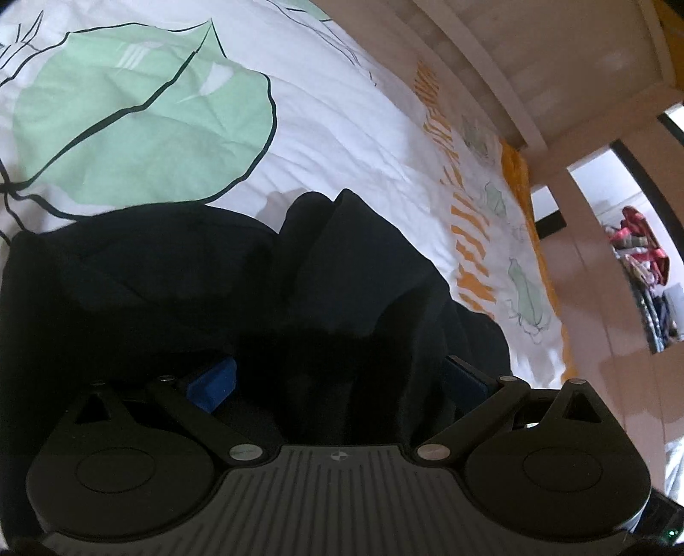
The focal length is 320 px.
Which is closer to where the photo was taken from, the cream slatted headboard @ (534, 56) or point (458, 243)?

Point (458, 243)

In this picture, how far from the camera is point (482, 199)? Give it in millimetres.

~581 mm

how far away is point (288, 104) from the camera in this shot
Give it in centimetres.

~25.1 cm

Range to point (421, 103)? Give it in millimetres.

~563 mm

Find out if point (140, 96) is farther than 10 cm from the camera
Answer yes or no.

Yes

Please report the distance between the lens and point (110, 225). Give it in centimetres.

~10.8 cm

